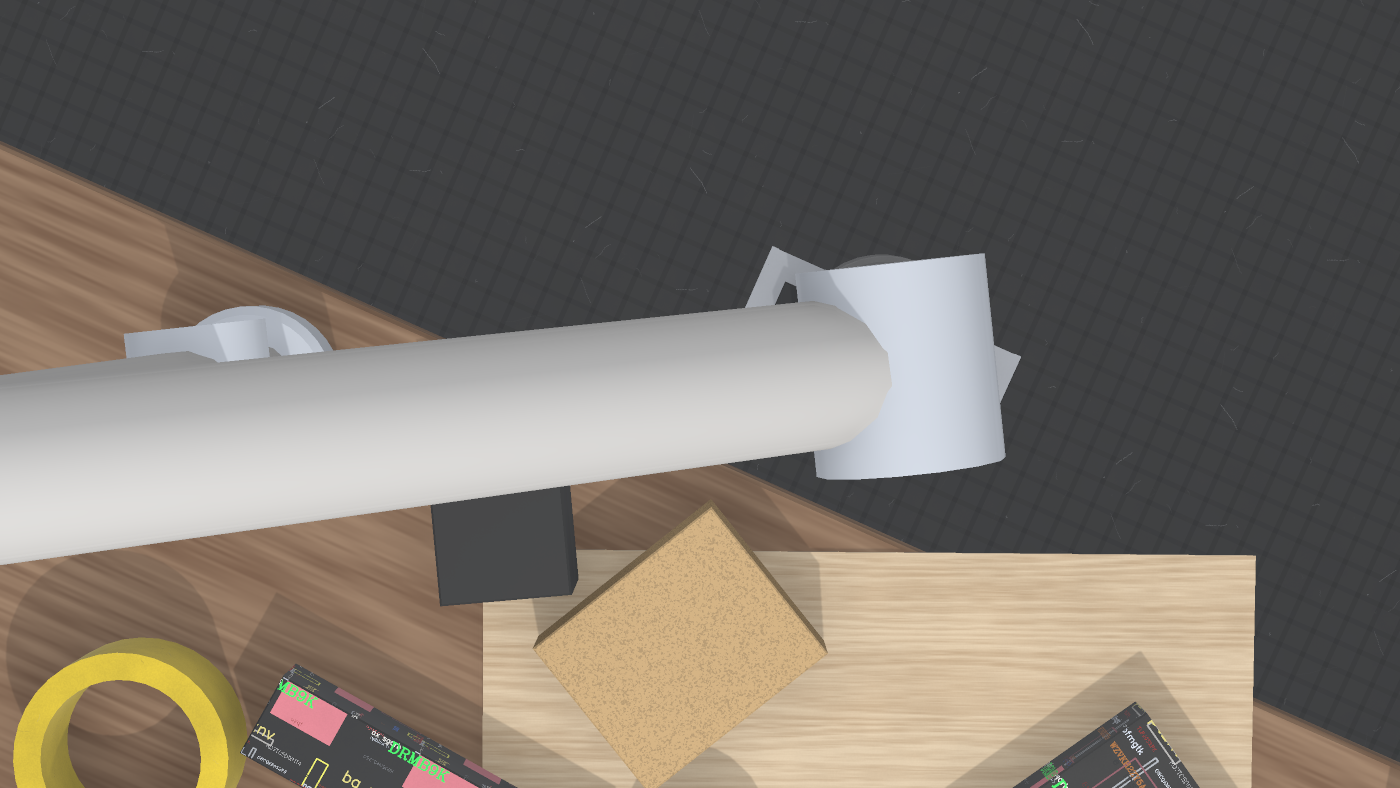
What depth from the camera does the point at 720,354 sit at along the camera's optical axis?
2.372 feet

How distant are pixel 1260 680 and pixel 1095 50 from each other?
1.811 feet

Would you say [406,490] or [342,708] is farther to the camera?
[342,708]

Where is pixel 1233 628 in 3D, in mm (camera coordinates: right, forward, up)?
(262, 1183, -115)

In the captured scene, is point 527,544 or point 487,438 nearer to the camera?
point 487,438

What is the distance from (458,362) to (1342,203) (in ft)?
4.876

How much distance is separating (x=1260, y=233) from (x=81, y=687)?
1208mm

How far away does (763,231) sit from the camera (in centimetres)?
203.4

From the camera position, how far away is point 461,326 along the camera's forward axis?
2.039 metres

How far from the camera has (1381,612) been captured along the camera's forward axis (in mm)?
2049

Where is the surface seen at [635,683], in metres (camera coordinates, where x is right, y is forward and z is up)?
(-0.031, 1.142, -0.137)

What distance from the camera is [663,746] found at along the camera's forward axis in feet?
3.752

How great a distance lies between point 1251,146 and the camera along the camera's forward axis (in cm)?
203.0

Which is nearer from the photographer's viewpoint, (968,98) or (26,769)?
(26,769)

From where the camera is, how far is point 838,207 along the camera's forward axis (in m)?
2.033

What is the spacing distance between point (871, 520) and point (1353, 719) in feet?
1.458

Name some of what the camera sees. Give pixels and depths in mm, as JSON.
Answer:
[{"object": "box", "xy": [680, 646], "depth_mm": 1141}]

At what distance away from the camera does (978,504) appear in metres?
2.045
